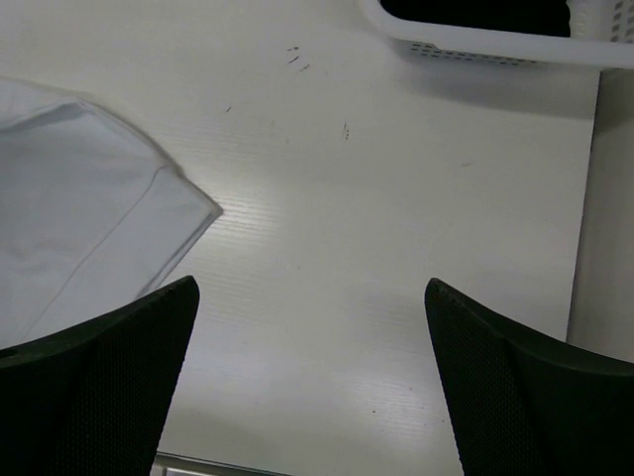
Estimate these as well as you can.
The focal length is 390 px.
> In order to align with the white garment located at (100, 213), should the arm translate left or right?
Left
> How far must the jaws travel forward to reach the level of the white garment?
18.0 centimeters
